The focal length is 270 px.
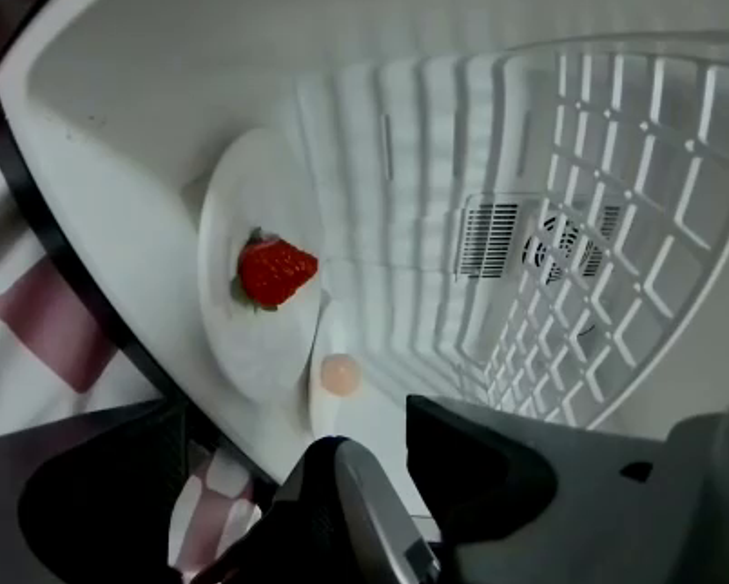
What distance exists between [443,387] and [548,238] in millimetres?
219

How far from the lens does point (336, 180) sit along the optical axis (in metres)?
0.23

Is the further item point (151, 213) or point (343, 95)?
point (343, 95)

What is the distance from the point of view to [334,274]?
30.7 centimetres

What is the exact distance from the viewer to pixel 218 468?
7.41 inches

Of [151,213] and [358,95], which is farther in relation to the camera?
[358,95]

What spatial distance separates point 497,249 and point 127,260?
29.9 cm

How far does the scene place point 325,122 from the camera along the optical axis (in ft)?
0.66

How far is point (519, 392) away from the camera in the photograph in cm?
25.0

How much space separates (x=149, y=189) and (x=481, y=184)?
24.6 cm

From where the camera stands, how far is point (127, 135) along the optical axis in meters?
0.05

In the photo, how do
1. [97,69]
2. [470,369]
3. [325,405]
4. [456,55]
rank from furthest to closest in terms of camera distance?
[470,369] > [325,405] > [456,55] > [97,69]

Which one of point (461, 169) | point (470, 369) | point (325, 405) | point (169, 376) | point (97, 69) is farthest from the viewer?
point (470, 369)

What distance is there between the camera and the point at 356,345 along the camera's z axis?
386mm

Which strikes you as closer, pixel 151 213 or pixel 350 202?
pixel 151 213

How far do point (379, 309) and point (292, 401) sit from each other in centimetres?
16.1

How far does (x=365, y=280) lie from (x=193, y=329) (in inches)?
8.76

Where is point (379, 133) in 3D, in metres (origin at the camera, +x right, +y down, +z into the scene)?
(0.016, -0.128, 0.205)

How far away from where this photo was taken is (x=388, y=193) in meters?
0.24

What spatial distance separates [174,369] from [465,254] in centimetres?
26.9

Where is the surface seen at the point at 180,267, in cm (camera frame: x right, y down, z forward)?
(-7.1, -0.9, 9.1)

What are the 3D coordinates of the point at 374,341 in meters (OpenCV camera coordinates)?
(0.014, 0.068, 0.378)

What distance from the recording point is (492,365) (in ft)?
1.08
